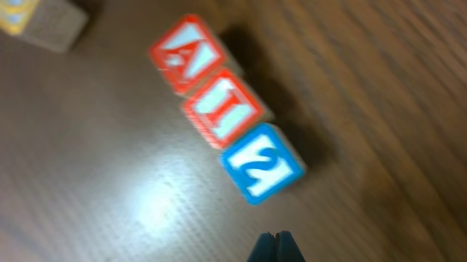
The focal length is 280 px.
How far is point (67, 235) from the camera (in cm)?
18.5
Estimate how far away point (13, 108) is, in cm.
19.0
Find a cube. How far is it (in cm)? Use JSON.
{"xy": [261, 161], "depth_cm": 12.9}
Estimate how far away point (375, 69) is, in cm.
14.8
